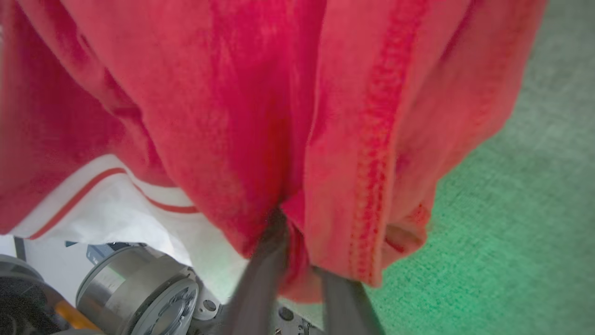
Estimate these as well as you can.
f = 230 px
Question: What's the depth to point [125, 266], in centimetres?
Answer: 27.4 centimetres

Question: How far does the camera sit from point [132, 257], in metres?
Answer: 0.286 metres

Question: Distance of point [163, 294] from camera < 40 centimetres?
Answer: Yes

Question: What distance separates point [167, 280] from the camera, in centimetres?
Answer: 28.2 centimetres

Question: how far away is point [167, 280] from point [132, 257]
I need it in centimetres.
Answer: 5.4 centimetres

